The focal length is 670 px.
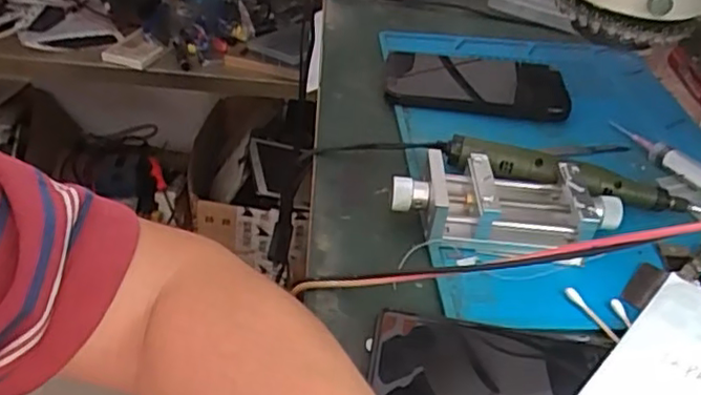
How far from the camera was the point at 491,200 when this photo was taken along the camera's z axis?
38.3 centimetres

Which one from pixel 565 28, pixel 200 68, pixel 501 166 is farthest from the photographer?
pixel 200 68

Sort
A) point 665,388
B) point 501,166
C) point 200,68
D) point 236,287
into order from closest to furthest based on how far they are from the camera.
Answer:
point 236,287
point 665,388
point 501,166
point 200,68

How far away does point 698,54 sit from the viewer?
0.619 metres

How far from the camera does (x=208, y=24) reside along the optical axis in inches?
40.14

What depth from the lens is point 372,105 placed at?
52.1 centimetres

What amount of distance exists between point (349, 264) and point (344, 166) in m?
0.103

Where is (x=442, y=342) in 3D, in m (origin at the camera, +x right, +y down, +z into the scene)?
(0.090, 0.142, 0.649)

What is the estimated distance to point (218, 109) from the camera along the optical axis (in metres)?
1.482

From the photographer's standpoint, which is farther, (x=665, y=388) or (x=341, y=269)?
(x=341, y=269)

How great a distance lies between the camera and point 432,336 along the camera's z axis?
65.4cm

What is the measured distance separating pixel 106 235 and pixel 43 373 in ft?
0.192

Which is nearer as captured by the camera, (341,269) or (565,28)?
(341,269)

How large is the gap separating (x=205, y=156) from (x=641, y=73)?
1.162m

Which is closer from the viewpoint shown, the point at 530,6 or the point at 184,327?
the point at 184,327

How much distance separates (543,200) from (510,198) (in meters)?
0.021

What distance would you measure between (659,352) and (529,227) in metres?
0.100

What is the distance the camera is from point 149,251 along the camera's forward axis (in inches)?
11.27

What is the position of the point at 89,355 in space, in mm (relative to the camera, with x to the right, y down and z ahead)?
(-108, 65, 276)

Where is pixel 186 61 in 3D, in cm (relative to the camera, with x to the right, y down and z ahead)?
(-24.8, -20.5, 100.3)

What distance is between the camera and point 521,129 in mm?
510

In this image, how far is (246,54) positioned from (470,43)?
485mm

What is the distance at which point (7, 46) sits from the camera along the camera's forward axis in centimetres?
98.6
